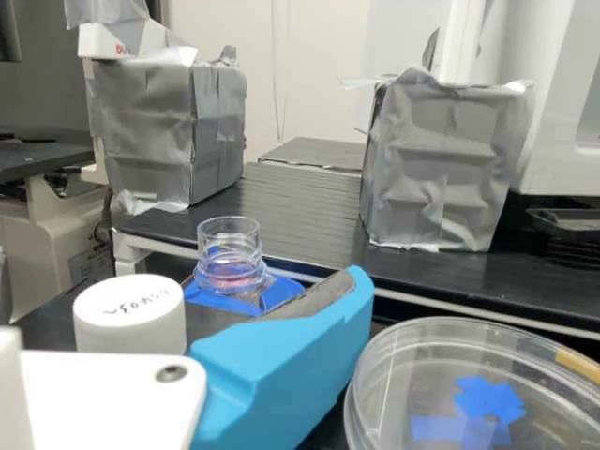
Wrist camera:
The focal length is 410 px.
### How far does the camera sit from the white cap at x=129, y=314? (in inches) Roughly is fine.
6

### Find the distance between the spot at pixel x=4, y=211 and the camera. (in inches) Roughly is fine.
16

### In this picture, how far from the camera is the bottle at x=231, y=256? (in inches) Roughly is fine.
9

### the spot at pixel x=231, y=147 further from lens than the spot at pixel x=292, y=42
No

